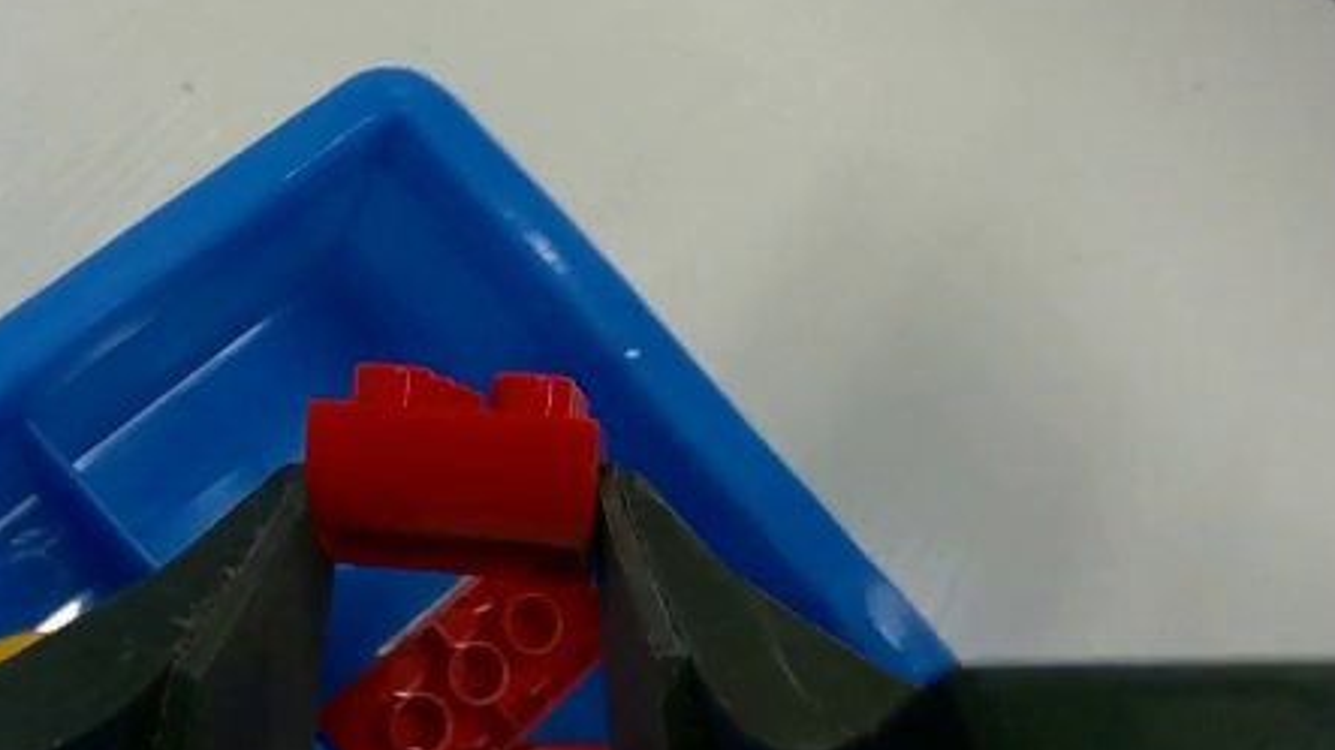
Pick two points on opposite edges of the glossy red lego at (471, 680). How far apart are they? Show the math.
Physical size ~ 3.1 cm
Edge pixels: (420, 624), (523, 737)
Apparent size = sqrt((523 - 420)**2 + (737 - 624)**2) = 153 px
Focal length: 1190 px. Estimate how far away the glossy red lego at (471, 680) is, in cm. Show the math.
Depth = focal length * physical size / apparent size = 1190 * 3.1 / 153 = 24.1 cm
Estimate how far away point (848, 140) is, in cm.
34.8
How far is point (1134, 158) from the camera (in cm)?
38.3
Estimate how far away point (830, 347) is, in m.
0.325
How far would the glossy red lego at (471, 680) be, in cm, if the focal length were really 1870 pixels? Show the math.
Depth = focal length * physical size / apparent size = 1870 * 3.1 / 153 = 37.9 cm
